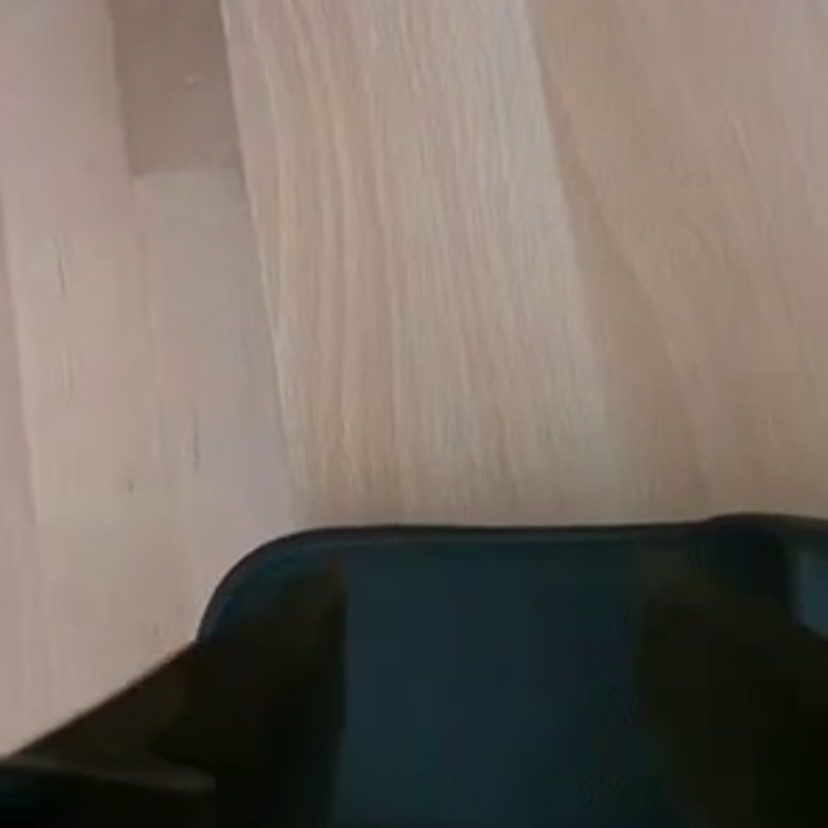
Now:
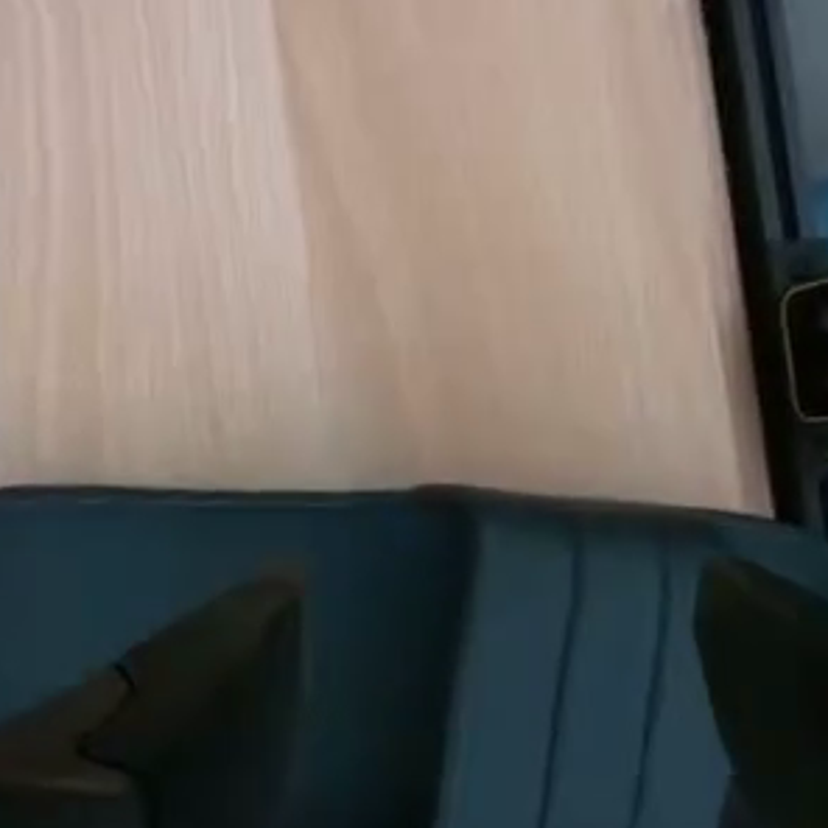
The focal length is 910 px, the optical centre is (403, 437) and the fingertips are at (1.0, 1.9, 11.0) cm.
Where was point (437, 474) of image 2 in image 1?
[736, 504]
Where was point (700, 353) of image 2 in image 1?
out of view
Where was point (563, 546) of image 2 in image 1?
out of view
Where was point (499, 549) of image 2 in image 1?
[815, 583]
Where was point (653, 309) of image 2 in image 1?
out of view
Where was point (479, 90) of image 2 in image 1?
[749, 115]
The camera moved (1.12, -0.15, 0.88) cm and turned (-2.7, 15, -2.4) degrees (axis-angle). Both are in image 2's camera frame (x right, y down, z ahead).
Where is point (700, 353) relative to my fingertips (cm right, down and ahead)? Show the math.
Match in image 1: out of view, so can't triangulate
Estimated depth: about 24.7 cm
Right of the camera = (x - centre x) * depth / focal length = (700 - 403) * 24.7 / 910 = 8.1 cm
Down from the camera = (y - centre y) * depth / focal length = (353 - 437) * 24.7 / 910 = -2.3 cm
From the fingertips = (right, down, depth) - fingertips = (8.1, -2.3, 24.7) - (1.0, 1.9, 11.0) = (7.1, -4.2, 13.7) cm
Between the fingers? no
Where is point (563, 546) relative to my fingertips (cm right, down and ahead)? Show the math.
Match in image 1: out of view, so can't triangulate
Estimated depth: about 18.5 cm
Right of the camera = (x - centre x) * depth / focal length = (563 - 403) * 18.5 / 910 = 3.3 cm
Down from the camera = (y - centre y) * depth / focal length = (546 - 437) * 18.5 / 910 = 2.2 cm
From the fingertips = (right, down, depth) - fingertips = (3.3, 2.2, 18.5) - (1.0, 1.9, 11.0) = (2.3, 0.3, 7.5) cm
Between the fingers? no
